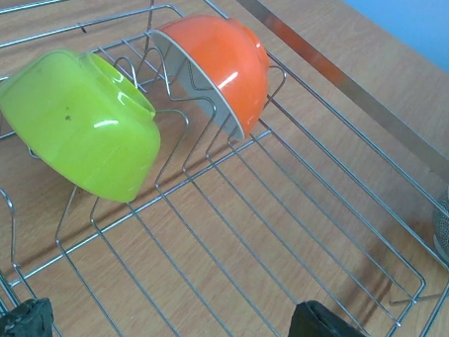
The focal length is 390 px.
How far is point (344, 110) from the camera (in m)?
0.485
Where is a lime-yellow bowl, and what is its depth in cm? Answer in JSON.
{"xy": [69, 104], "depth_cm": 21.3}
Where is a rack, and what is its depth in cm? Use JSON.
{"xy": [283, 232], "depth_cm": 35.3}
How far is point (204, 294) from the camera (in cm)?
30.0
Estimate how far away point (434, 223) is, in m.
0.373
